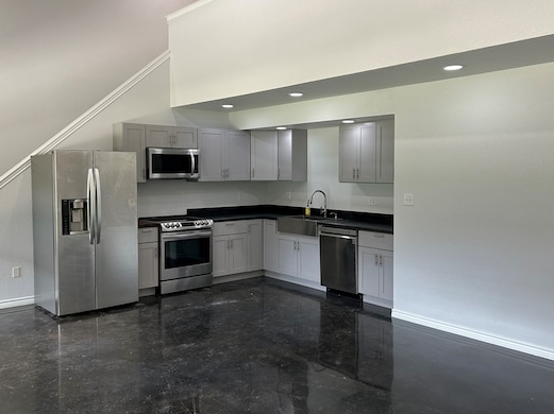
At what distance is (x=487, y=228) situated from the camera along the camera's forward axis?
4226 millimetres

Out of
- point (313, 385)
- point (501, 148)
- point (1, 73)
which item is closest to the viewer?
point (313, 385)

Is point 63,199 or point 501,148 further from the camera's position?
point 63,199

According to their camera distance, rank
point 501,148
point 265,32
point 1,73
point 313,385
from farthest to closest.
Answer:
point 1,73
point 265,32
point 501,148
point 313,385

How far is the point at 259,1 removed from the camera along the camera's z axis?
16.0ft

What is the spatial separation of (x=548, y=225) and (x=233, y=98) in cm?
348

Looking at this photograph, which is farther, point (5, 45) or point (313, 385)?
point (5, 45)

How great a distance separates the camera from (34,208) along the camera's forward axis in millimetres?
5355

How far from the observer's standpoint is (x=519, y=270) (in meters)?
4.03

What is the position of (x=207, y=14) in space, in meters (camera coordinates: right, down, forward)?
(-0.84, -2.34, 5.60)

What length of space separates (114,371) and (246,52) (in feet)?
11.3

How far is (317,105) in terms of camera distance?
18.6ft

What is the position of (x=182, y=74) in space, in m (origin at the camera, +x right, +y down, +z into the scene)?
(-1.25, -1.75, 6.12)

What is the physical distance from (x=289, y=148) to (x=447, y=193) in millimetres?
2835

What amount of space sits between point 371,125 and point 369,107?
1.88 ft

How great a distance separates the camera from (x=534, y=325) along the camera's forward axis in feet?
13.1

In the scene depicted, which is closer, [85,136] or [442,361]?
[442,361]

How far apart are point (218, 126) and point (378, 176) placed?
248 cm

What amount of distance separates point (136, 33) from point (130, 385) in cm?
574

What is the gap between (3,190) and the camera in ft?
17.1

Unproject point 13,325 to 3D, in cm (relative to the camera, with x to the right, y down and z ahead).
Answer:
(-267, 120, 474)

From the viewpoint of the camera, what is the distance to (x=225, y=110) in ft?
22.1

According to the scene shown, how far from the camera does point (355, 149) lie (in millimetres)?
5859
